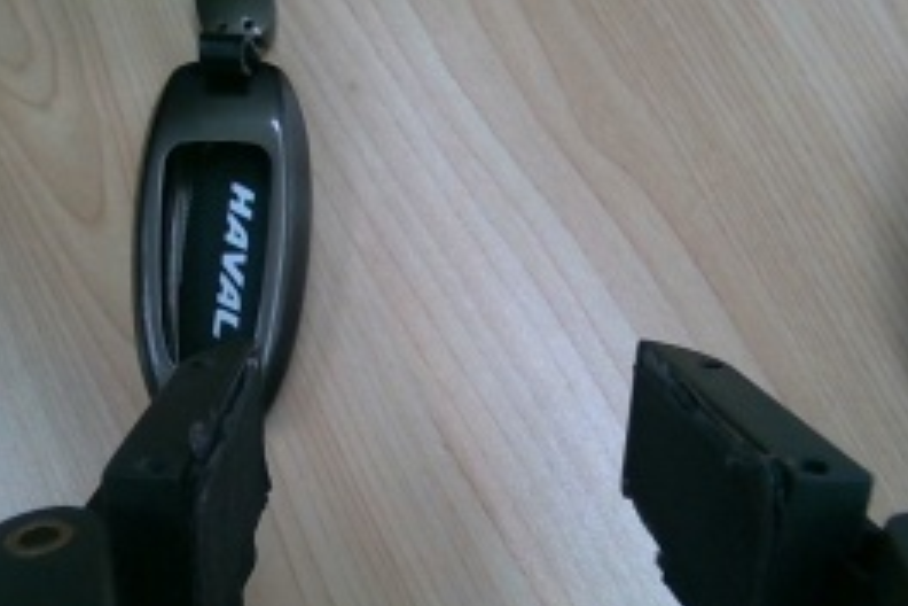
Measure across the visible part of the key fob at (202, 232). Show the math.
Actual span ≈ 4.0 cm
Opposite edges: (135, 232), (307, 232)
Apparent span = 307 - 135 = 172 px
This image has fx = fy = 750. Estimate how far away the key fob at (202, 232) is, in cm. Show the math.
Distance = focal length × actual span / apparent span = 750 × 4.0 / 172 = 17.4 cm
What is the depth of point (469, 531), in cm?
17.5
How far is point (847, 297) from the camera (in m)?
0.183
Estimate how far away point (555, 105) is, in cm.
19.5
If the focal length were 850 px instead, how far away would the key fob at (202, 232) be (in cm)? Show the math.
Distance = focal length × actual span / apparent span = 850 × 4.0 / 172 = 19.8 cm
